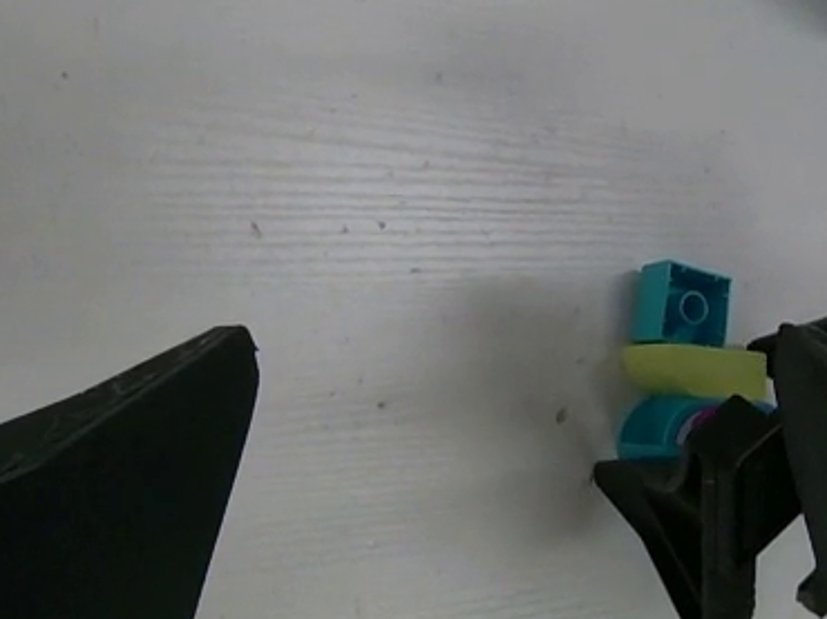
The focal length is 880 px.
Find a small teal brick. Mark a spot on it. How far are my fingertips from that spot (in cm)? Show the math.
Where the fingertips would meet: pixel (508, 344), depth: about 14.9 cm
Small teal brick: pixel (682, 302), depth: about 34.2 cm
Ahead = object depth - fingertip depth = 34.2 - 14.9 = 19.3 cm
Right of the fingertips: about 6.0 cm
Down from the fingertips: about 0.5 cm
Total distance = sqrt(ahead^2 + right^2 + down^2) = sqrt(19.3^2 + 6.0^2 + 0.5^2) = 20.2 cm
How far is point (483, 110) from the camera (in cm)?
33.7
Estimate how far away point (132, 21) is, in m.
0.282
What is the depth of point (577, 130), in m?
0.355
